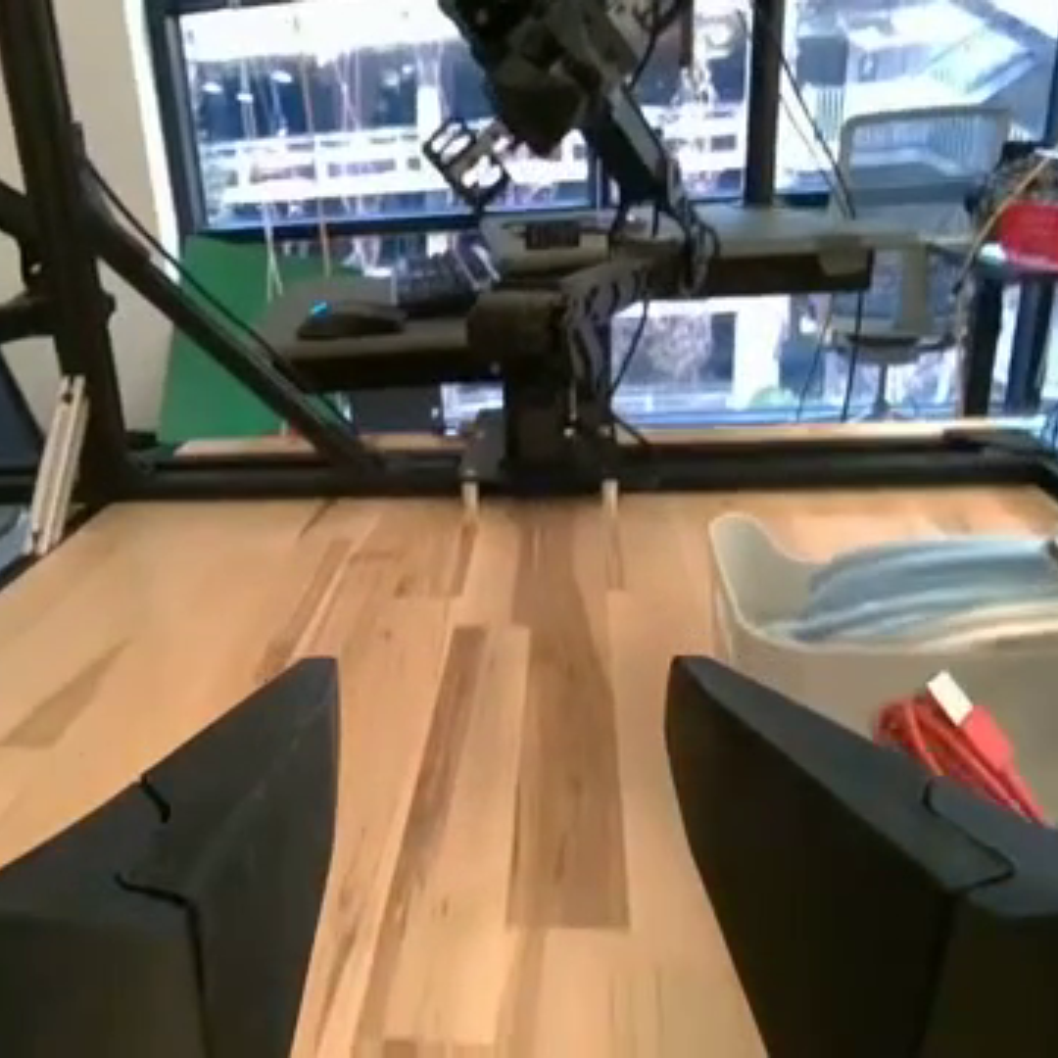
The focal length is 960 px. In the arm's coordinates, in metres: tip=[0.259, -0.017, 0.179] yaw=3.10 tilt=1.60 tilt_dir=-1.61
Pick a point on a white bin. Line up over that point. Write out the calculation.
White bin: at (836, 677)
Spot straight below the gripper: below the picture
Offset right in the picture ~ 0.131 m
Offset up in the picture ~ 0.214 m
Picture right, in the arm's axes = (cos(yaw), sin(yaw)) = (cos(3.10), sin(3.10)) = (-0.999, 0.042)
Picture up, in the arm's axes = (-sin(yaw), cos(yaw)) = (-0.042, -0.999)
Move = offset right * picture right + offset up * picture up = 0.131 * (-0.999, 0.042) + 0.214 * (-0.042, -0.999) = (-0.140, -0.208) m
New position = tip + move = (0.259, -0.017) + (-0.140, -0.208) = (0.119, -0.225) m
Distance to move = sqrt((-0.140)**2 + (-0.208)**2) = 0.251 m
Already lined up (within 0.02 m)? 0.251 >= 0.02, so no
